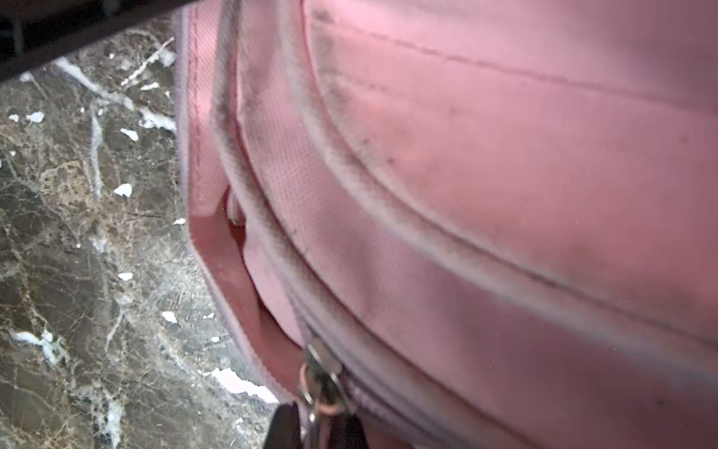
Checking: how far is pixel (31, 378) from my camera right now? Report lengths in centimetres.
20.0 cm.
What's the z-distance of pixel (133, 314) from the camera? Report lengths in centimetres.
19.0 cm.
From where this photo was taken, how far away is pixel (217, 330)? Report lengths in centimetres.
18.6 cm.
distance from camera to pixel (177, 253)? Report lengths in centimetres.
18.4 cm.
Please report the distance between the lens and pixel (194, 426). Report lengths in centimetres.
19.3 cm.
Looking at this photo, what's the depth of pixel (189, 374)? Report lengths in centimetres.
19.0 cm.
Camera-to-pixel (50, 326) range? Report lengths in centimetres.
19.5 cm.
